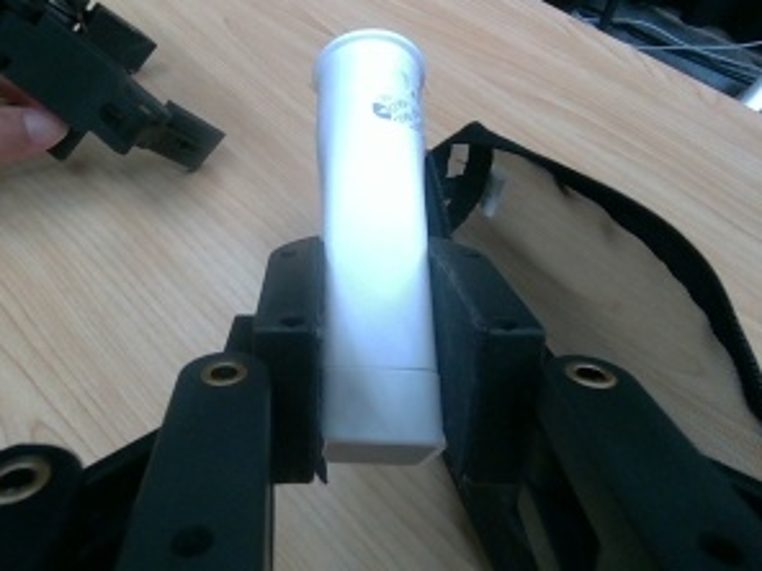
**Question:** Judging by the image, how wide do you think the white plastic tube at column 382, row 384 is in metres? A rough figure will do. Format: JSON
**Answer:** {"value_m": 0.02}

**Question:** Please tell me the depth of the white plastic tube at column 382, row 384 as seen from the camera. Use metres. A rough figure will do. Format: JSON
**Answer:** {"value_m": 0.09}

